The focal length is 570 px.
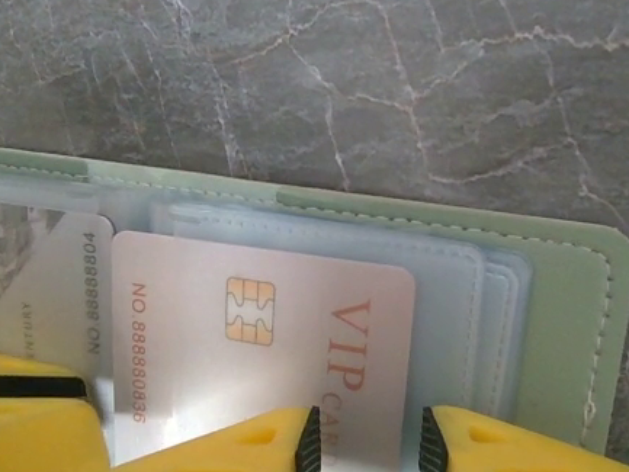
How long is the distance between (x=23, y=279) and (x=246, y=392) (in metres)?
0.052

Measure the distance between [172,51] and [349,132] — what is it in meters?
0.038

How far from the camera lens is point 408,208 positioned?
0.305 feet

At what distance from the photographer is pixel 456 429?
0.079m

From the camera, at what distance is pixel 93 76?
11.5 cm

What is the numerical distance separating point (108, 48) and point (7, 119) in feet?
0.104

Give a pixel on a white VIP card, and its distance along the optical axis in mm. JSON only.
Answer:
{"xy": [265, 326], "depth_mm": 100}

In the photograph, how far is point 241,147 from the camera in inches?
4.12

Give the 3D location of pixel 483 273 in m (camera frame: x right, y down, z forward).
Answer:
(0.026, 0.006, 0.087)

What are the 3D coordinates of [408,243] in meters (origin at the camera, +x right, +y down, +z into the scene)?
(0.015, 0.001, 0.090)

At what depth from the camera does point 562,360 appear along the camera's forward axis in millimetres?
88

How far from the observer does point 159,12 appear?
106 mm

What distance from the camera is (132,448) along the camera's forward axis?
11.6 centimetres

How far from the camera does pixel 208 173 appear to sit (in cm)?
10.9

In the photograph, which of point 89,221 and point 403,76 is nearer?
point 403,76

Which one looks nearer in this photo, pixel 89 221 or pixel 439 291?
pixel 439 291
